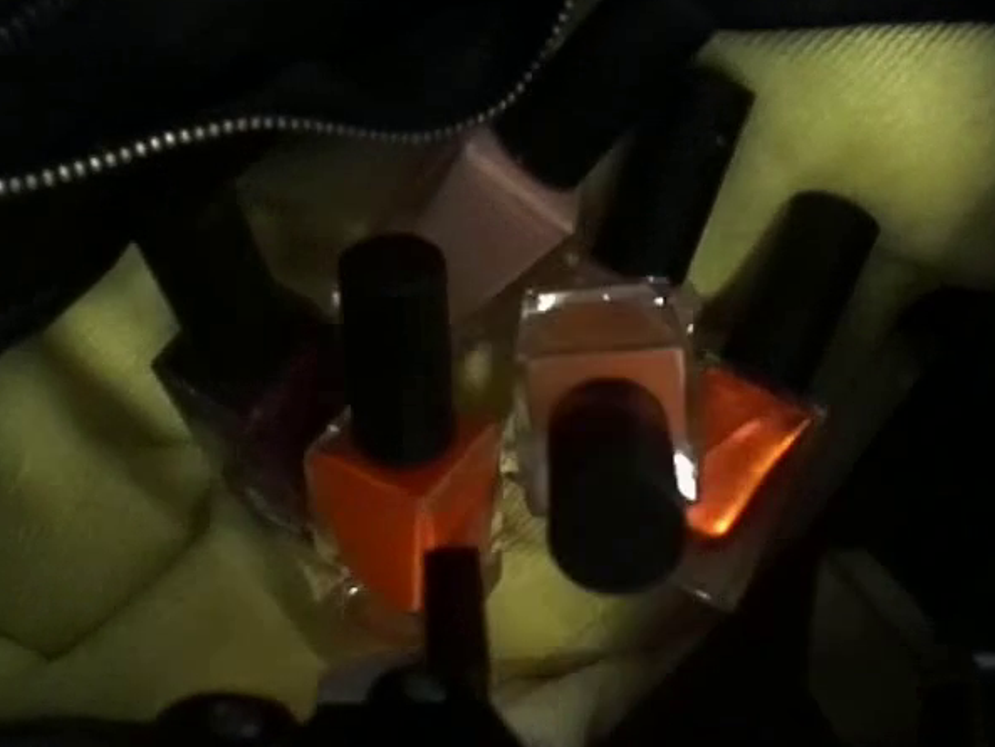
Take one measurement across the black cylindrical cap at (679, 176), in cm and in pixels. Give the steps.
Actual size ≈ 1.7 cm
Edges: (628, 157), (716, 191)
Size in pixels = sqrt((716 - 628)^2 + (191 - 157)^2) = 94 px
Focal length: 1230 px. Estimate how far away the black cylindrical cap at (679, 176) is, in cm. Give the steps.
Distance = focal length * actual size / size in pixels = 1230 * 1.7 / 94 = 22.2 cm
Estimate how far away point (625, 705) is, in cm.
25.0
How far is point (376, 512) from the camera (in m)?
0.20
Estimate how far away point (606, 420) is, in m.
0.18
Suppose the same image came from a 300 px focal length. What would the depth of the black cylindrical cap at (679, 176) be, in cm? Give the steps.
Distance = focal length * actual size / size in pixels = 300 * 1.7 / 94 = 5.4 cm
